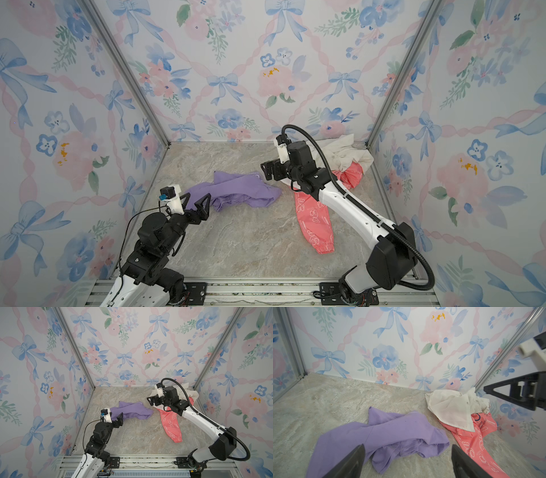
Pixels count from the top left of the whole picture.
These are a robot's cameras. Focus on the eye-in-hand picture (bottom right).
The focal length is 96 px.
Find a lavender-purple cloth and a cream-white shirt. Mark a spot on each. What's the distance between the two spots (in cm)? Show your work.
Lavender-purple cloth: pixel (391, 432), depth: about 28.4 cm
Cream-white shirt: pixel (450, 407), depth: about 46.5 cm
Gap across the image: about 26.0 cm
Depth gap = 46.5 - 28.4 = 18.1 cm
Total distance = sqrt(gap across the image^2 + depth gap^2) = sqrt(26.0^2 + 18.1^2) = 31.7 cm
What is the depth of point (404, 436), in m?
0.282
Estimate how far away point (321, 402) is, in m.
0.376
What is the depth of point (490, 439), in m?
0.530
